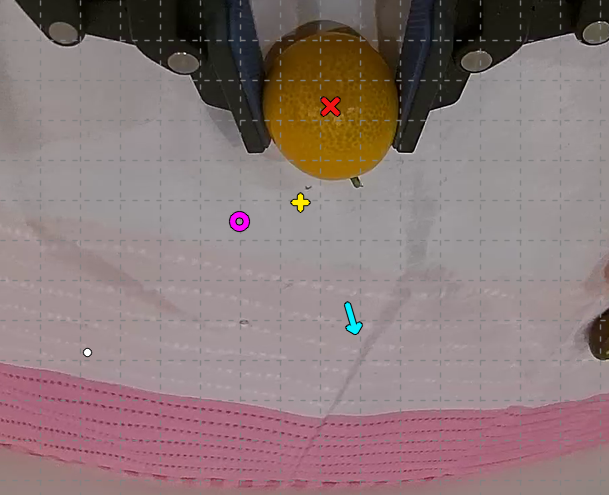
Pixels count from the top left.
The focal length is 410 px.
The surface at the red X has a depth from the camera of 9.6 cm.
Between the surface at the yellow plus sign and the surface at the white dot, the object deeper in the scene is the surface at the white dot.
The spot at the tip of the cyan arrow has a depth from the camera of 21.1 cm.
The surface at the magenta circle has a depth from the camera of 16.5 cm.
